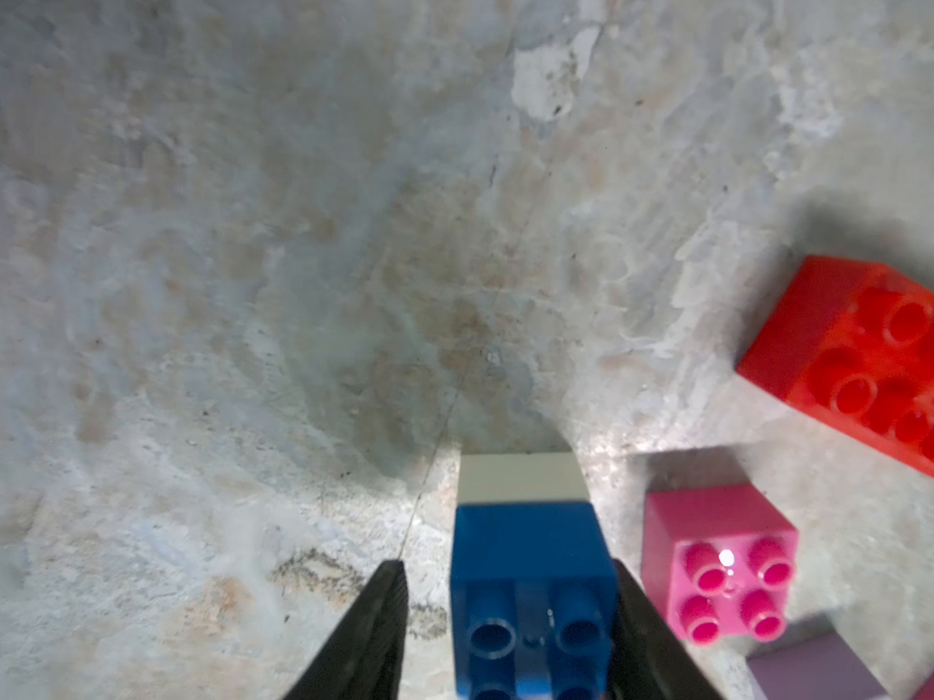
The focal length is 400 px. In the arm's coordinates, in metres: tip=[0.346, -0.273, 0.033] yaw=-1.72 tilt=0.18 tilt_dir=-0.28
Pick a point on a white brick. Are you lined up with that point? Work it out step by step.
White brick: pixel (517, 477)
Spot straight below the gripper: (498, 577)
Error right in the picture ≈ 0.006 m
Error up in the picture ≈ 0.017 m
Picture right, in the arm's axes = (cos(yaw), sin(yaw)) = (cos(-1.72), sin(-1.72)) = (-0.149, -0.989)
Picture up, in the arm's axes = (-sin(yaw), cos(yaw)) = (0.989, -0.149)
Move = error right * picture right + error up * picture up = 0.006 * (-0.149, -0.989) + 0.017 * (0.989, -0.149) = (0.016, -0.008) m
Target = tip + move = (0.346, -0.273) + (0.016, -0.008) = (0.362, -0.281) m
Length of the move = sqrt(0.016^2 + (-0.008)^2) = 0.018 m
Lined up (within 0.02 m)? 0.018 < 0.02, so yes
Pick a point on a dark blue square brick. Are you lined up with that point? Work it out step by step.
Dark blue square brick: pixel (527, 562)
Spot straight below the gripper: (498, 577)
Error right in the picture ≈ 0.006 m
Error up in the picture ≈ 0.014 m
Picture right, in the arm's axes = (cos(yaw), sin(yaw)) = (cos(-1.72), sin(-1.72)) = (-0.149, -0.989)
Picture up, in the arm's axes = (-sin(yaw), cos(yaw)) = (0.989, -0.149)
Move = error right * picture right + error up * picture up = 0.006 * (-0.149, -0.989) + 0.014 * (0.989, -0.149) = (0.013, -0.008) m
Target = tip + move = (0.346, -0.273) + (0.013, -0.008) = (0.359, -0.281) m
Length of the move = sqrt(0.013^2 + (-0.008)^2) = 0.015 m
Lined up (within 0.02 m)? 0.015 < 0.02, so yes
